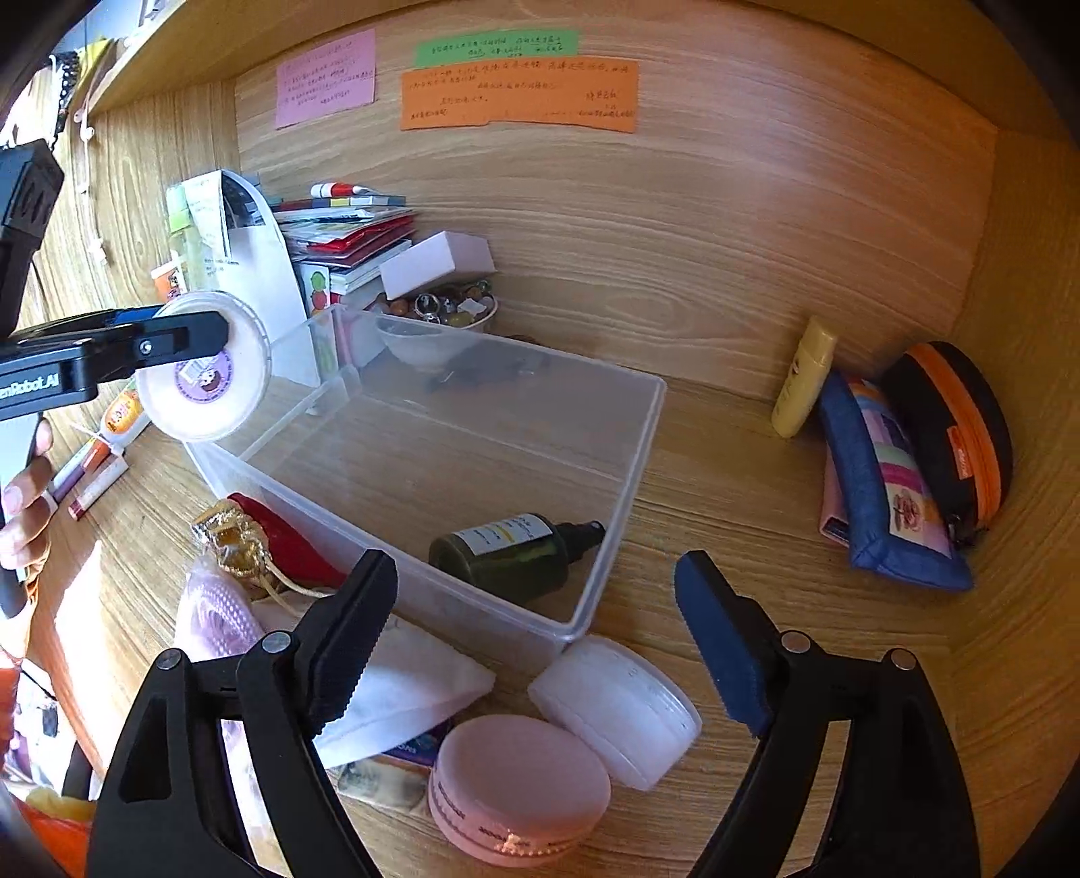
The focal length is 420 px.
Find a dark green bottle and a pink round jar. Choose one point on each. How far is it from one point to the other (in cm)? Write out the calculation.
Dark green bottle: at (513, 550), depth ≈ 17.2 cm
Pink round jar: at (520, 783), depth ≈ 10.1 cm
Gap in the image plane ≈ 6.4 cm
Depth gap = 17.2 - 10.1 = 7.1 cm
Distance = sqrt(gap in the image plane^2 + depth gap^2) = sqrt(6.4^2 + 7.1^2) = 9.6 cm
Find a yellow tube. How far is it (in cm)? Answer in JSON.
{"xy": [803, 378], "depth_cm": 26.8}
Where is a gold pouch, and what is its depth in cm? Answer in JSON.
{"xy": [229, 533], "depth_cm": 13.8}
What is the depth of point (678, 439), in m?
0.301
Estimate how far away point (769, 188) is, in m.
0.231
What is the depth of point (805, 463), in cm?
28.4
